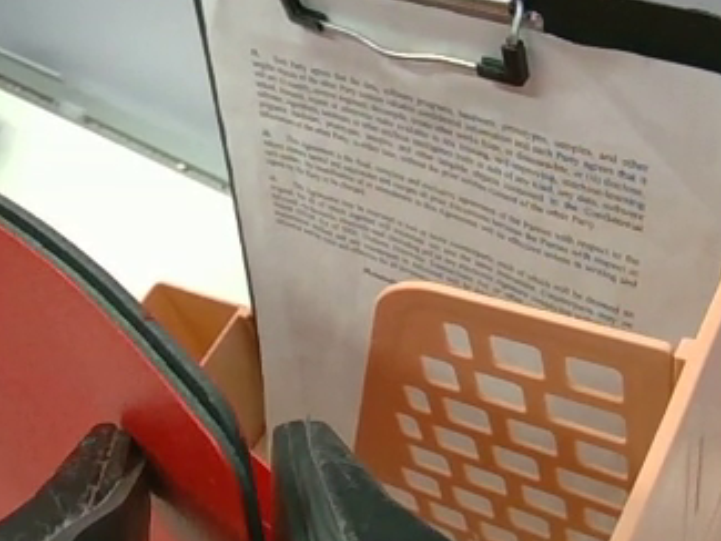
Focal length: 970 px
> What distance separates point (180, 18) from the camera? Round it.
approximately 66cm
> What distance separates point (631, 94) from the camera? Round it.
approximately 28cm
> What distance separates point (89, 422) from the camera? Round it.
approximately 15cm
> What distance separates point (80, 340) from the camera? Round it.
approximately 14cm
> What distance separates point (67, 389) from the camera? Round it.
approximately 15cm
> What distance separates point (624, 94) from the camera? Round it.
approximately 28cm
